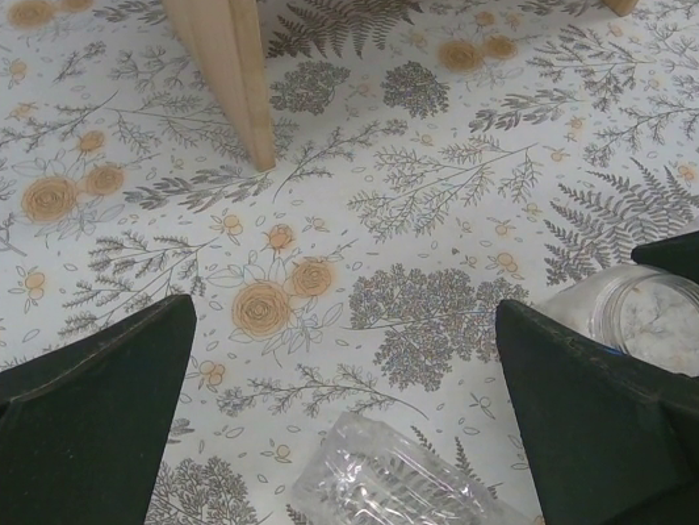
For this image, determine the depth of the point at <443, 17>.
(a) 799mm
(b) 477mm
b
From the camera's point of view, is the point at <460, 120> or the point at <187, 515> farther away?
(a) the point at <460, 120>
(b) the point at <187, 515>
a
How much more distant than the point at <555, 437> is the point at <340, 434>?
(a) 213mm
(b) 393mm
a
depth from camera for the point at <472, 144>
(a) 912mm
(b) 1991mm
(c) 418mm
c
